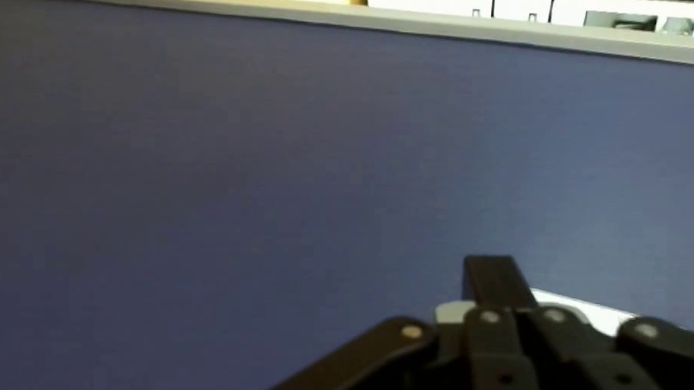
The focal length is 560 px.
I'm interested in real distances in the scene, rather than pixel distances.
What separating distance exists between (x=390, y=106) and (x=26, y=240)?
1.022 feet

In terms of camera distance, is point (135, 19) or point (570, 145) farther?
point (135, 19)

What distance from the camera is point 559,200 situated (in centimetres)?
40.4

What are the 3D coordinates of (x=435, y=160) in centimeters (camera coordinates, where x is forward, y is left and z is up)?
(45.5, -7.2, 2.8)

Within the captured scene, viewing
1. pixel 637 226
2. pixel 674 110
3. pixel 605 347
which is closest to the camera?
pixel 605 347

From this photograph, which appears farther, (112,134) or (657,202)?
(112,134)

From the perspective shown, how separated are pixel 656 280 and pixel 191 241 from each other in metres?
0.311

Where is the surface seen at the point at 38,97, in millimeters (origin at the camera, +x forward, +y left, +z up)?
(576, 298, 93)

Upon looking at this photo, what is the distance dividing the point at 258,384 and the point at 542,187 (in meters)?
0.252

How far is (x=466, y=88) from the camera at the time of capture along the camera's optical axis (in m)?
0.546

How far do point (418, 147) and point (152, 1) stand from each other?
1.650 ft

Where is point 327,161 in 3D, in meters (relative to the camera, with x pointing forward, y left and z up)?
(0.463, 0.015, 0.027)

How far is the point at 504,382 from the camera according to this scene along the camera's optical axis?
0.305ft

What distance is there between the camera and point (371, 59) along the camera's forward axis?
2.006 feet

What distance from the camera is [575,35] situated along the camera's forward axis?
24.18 inches

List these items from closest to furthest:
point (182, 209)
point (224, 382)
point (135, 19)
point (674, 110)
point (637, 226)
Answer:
point (224, 382) → point (637, 226) → point (182, 209) → point (674, 110) → point (135, 19)

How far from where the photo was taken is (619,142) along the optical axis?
1.495 ft

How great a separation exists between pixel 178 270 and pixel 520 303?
29.1 centimetres

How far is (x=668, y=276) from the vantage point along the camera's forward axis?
33.8 centimetres

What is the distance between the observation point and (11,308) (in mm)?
355

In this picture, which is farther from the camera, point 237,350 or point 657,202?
point 657,202

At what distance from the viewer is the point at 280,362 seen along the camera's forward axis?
1.045ft

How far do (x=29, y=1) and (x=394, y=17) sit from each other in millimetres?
513
